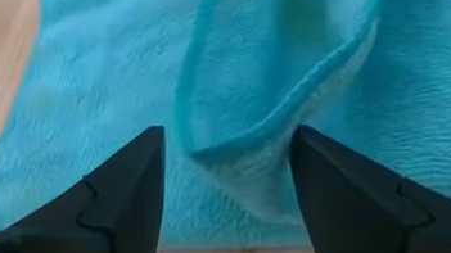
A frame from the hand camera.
If I'm the end effector, what's the offset to the blue towel near <264, 0> from my fingertips in cm? -> right: 1.7 centimetres, up: 2.8 centimetres and forward: 6.3 centimetres
